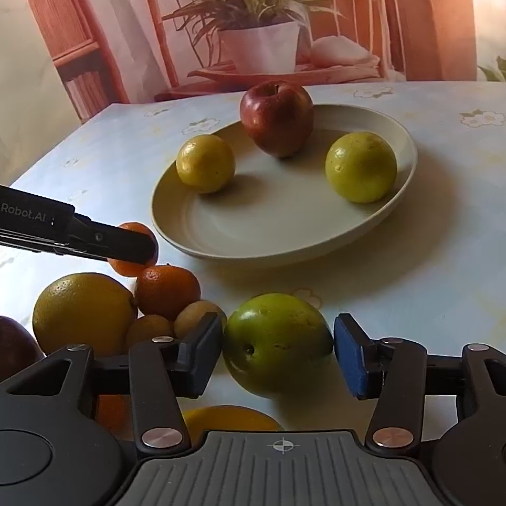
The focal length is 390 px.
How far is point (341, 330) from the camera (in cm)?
12.8
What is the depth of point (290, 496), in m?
0.04
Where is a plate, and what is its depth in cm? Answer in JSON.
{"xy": [170, 227], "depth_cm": 26.6}
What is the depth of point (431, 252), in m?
0.21
